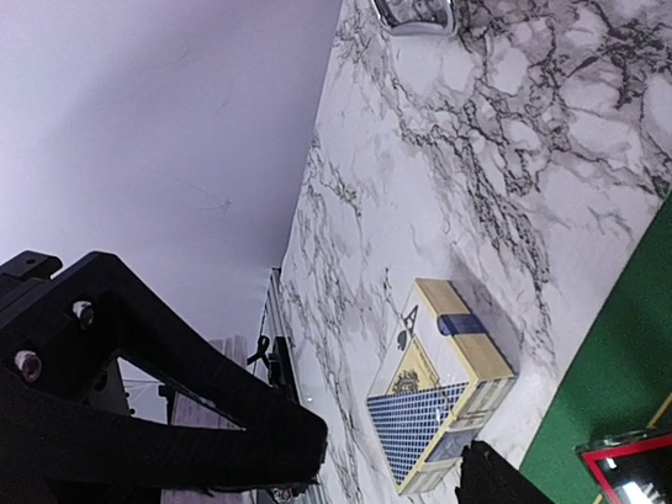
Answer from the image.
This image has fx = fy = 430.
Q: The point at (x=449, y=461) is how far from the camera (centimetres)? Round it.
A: 18 centimetres
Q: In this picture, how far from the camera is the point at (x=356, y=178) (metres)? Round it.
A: 0.33 metres
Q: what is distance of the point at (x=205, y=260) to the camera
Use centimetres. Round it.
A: 58 centimetres
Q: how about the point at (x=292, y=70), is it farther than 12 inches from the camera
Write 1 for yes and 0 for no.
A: 1
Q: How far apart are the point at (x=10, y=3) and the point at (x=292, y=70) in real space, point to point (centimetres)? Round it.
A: 34 centimetres
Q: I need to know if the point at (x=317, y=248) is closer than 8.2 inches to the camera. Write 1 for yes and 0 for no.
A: 0
